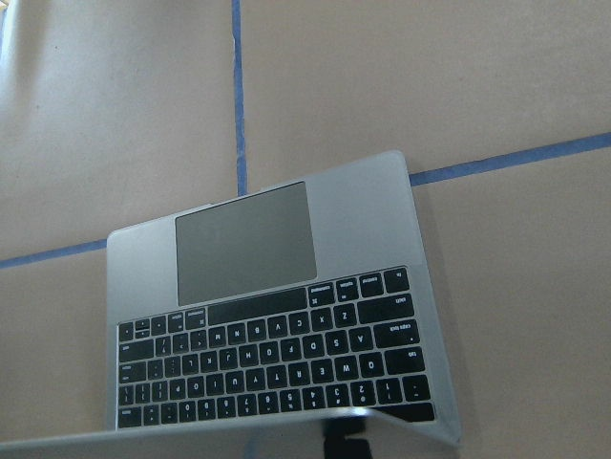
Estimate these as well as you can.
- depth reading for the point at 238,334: 14.4 inches
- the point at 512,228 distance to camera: 12.2 inches
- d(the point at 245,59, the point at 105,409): 14.3 inches
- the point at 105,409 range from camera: 16.2 inches
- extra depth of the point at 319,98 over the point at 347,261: 2.2 inches
